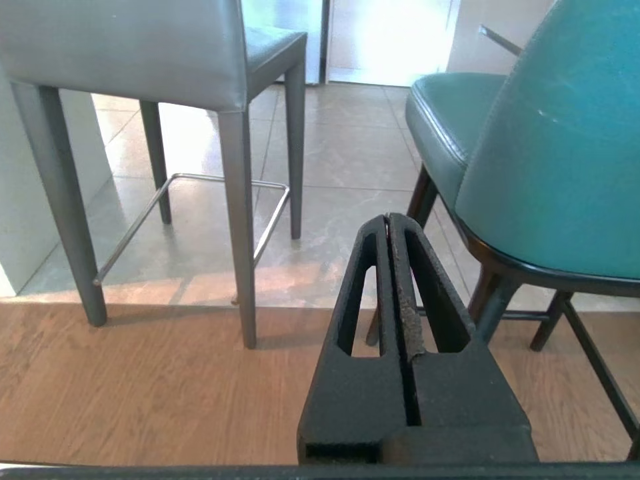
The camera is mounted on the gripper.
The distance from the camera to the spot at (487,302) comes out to 17.2 inches.
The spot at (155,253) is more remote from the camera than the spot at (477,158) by 33.4 inches.
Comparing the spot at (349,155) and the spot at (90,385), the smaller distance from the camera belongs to the spot at (90,385).
